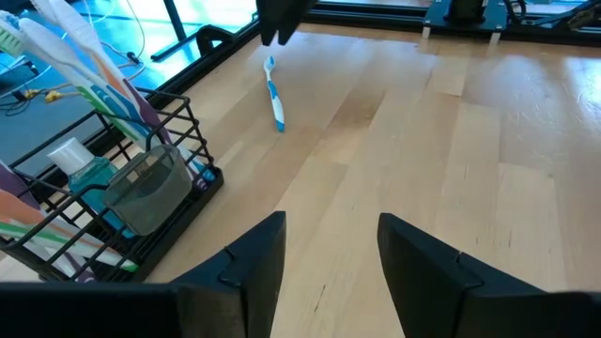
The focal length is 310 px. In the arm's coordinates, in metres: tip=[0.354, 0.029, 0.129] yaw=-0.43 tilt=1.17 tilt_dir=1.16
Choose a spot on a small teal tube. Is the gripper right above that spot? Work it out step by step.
Small teal tube: at (84, 172)
Spot straight below the gripper: below the image
Gap right in the image ≈ -0.180 m
Gap up in the image ≈ 0.099 m
Image right, in the arm's axes = (cos(yaw), sin(yaw)) = (cos(-0.43), sin(-0.43)) = (0.909, -0.417)
Image up, in the arm's axes = (-sin(yaw), cos(yaw)) = (0.417, 0.909)
Move = gap right × image right + gap up × image up = -0.180 × (0.909, -0.417) + 0.099 × (0.417, 0.909) = (-0.122, 0.165) m
New position = tip + move = (0.354, 0.029) + (-0.122, 0.165) = (0.232, 0.194) m
Length of the move = √((-0.122)² + 0.165²) = 0.205 m
Lined up (within 0.02 m)? 0.205 ≥ 0.02, so no
